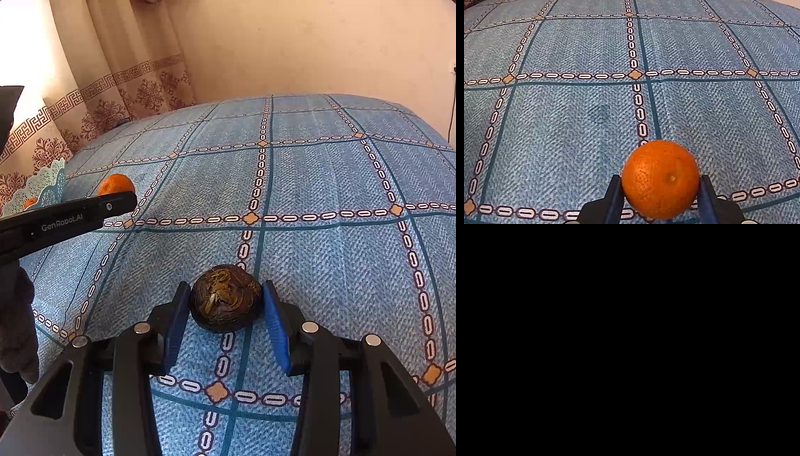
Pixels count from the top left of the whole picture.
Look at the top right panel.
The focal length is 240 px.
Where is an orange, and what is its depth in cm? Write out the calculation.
Pixel: (661, 174)
Endpoints: (644, 144), (678, 215)
Span in the image = sqrt((678 - 644)^2 + (215 - 144)^2) = 79 px
Actual span ≈ 3.8 cm
Distance = focal length * actual span / span in the image = 240 * 3.8 / 79 = 11.5 cm
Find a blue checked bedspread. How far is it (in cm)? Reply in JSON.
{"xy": [700, 101], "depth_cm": 21.2}
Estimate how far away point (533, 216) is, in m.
0.128
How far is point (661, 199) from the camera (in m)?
0.103
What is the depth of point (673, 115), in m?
0.197
